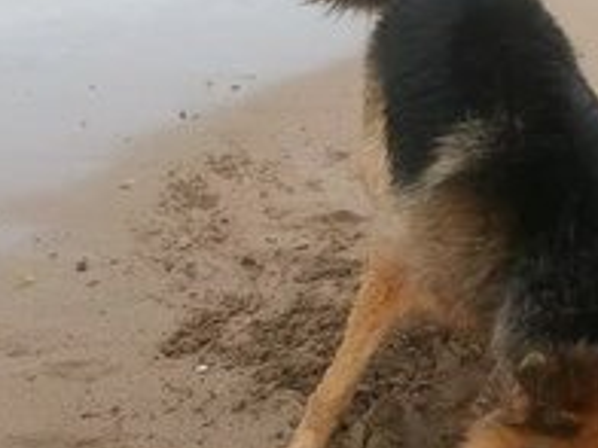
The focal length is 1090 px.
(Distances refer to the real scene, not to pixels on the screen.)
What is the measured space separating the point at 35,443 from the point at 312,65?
610cm

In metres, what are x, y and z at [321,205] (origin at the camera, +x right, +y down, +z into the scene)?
(0.15, -0.10, 6.35)

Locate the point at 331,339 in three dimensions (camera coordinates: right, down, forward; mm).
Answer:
(147, 501, 4741)

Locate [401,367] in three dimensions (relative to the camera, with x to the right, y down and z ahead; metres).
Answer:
(0.42, 0.59, 4.47)

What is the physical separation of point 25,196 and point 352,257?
7.00ft

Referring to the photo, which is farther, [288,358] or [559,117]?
[288,358]

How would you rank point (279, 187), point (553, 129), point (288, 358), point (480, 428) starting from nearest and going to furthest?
point (480, 428), point (553, 129), point (288, 358), point (279, 187)

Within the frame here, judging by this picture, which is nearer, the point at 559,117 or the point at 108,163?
the point at 559,117

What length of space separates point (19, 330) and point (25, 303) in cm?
29

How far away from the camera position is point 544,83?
3.78m

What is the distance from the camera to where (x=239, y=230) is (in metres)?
6.03

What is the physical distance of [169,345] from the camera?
4.75 metres

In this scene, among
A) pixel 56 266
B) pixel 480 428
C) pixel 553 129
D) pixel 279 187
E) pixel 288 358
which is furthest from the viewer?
pixel 279 187

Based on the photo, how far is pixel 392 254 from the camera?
154 inches

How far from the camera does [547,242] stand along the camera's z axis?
3.25m

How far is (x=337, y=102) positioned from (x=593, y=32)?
3407 millimetres

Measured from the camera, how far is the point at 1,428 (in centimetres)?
422

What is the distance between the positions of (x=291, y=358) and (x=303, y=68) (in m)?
5.33

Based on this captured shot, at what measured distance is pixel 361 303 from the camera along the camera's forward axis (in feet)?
13.1

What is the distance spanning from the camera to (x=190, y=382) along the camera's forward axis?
447 centimetres

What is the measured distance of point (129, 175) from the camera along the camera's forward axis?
22.9 ft

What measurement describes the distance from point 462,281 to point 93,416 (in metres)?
1.56
